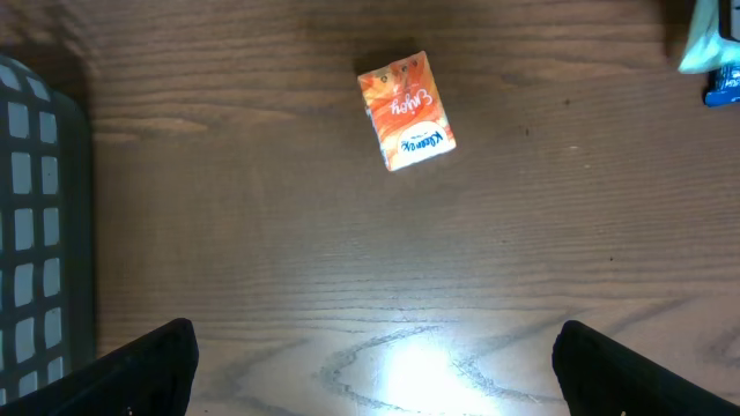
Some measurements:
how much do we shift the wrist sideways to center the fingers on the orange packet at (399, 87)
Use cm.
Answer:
right by 1.9 cm
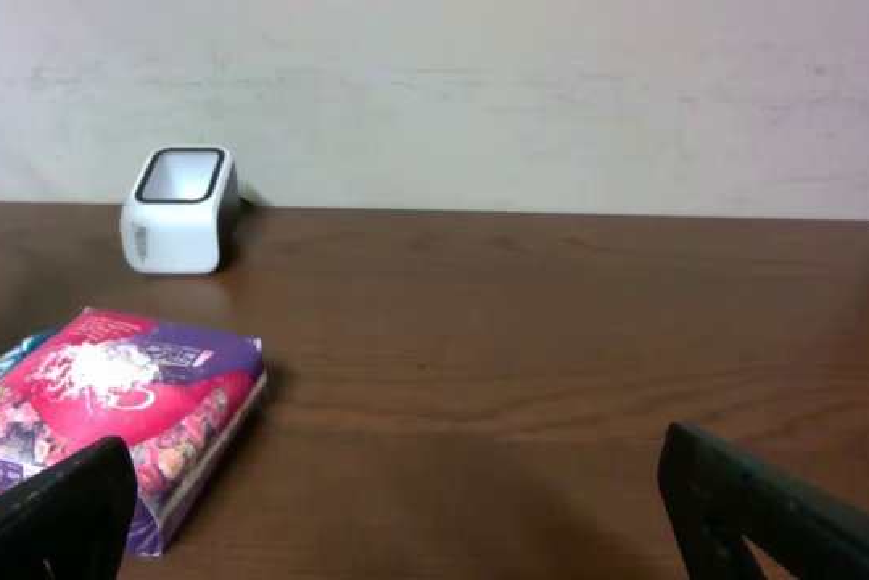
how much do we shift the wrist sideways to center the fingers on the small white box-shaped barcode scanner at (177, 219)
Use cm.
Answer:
left by 18.6 cm
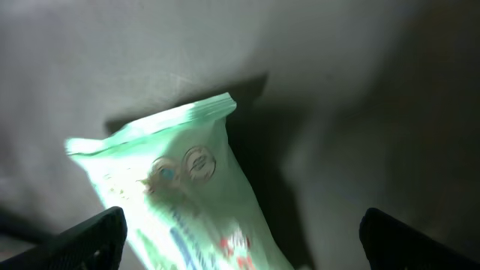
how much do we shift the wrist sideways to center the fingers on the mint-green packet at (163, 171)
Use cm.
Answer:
left by 3.2 cm
